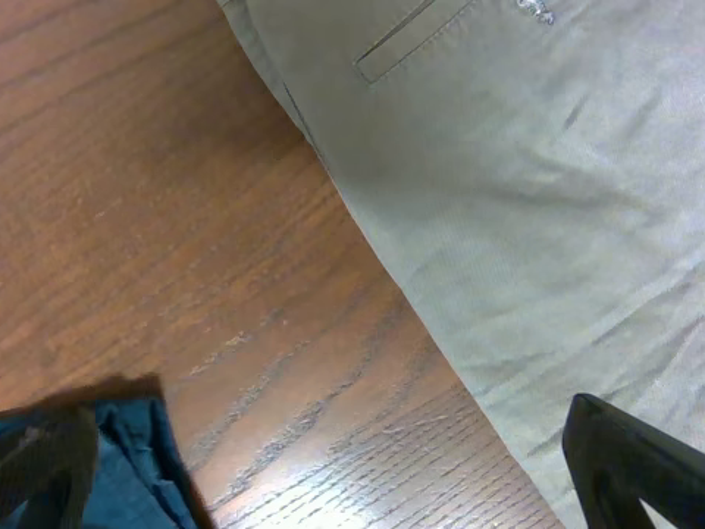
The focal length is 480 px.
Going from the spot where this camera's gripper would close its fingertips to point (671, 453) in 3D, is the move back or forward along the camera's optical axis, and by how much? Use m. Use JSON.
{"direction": "back", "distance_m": 0.020}

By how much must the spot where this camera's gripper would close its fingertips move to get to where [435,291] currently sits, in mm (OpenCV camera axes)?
(39, -24, 99)

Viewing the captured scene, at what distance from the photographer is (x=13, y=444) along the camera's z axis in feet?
0.236

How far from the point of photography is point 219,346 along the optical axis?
0.207m

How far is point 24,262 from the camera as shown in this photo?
0.672ft

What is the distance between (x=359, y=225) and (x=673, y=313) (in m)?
0.128

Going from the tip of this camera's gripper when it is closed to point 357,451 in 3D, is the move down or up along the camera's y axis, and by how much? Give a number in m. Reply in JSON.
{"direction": "down", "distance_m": 0.047}

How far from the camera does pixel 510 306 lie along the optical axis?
0.631 ft

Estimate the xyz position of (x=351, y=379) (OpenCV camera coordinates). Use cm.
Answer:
(-0.1, 5.0, 20.7)

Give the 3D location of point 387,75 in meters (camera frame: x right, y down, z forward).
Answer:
(0.014, -0.076, 0.191)

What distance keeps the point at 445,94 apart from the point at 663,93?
83mm

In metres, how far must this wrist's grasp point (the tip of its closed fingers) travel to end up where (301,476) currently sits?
0.127

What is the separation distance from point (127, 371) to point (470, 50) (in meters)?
0.198

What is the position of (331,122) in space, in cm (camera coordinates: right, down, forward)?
(-0.9, -5.8, 19.4)

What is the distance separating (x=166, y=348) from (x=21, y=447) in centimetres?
13.8

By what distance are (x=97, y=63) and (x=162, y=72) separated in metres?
0.030

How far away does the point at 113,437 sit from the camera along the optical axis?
0.674ft

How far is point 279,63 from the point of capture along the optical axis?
196 millimetres

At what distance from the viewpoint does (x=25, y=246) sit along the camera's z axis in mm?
205

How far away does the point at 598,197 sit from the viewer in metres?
0.191

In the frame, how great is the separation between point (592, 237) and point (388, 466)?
127 mm

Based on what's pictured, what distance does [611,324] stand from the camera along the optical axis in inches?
7.57
